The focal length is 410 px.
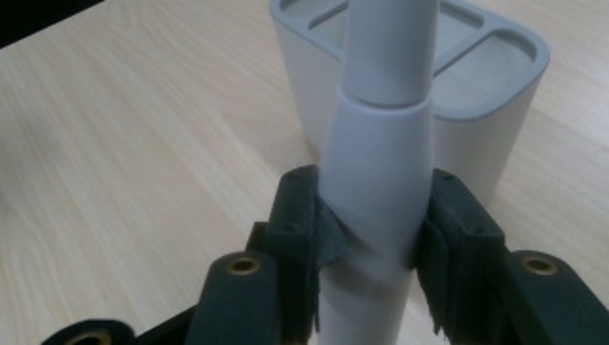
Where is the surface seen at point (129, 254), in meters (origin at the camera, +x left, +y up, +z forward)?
(0.118, -0.056, 0.288)

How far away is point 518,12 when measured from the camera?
0.381 m

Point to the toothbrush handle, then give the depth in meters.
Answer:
(378, 171), 0.078 meters

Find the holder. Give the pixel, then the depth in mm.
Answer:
(484, 114), 166 mm

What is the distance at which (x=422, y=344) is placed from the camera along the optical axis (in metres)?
0.223

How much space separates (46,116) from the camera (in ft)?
1.288

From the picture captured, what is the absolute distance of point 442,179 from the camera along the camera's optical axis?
0.095m

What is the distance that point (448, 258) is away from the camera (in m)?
0.076

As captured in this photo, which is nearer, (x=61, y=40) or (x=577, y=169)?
(x=577, y=169)

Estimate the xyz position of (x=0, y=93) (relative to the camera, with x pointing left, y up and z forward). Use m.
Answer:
(0.302, 0.079, 0.426)

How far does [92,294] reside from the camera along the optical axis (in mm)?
274

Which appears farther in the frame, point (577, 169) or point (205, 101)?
point (205, 101)

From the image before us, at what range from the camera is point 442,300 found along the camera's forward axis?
7.8 cm

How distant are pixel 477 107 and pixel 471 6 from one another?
0.075m

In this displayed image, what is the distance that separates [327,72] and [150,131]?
198 mm

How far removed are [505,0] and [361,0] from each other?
40.4 centimetres

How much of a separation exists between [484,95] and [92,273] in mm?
273

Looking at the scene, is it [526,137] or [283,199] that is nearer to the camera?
[283,199]

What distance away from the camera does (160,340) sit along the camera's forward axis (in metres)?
0.066
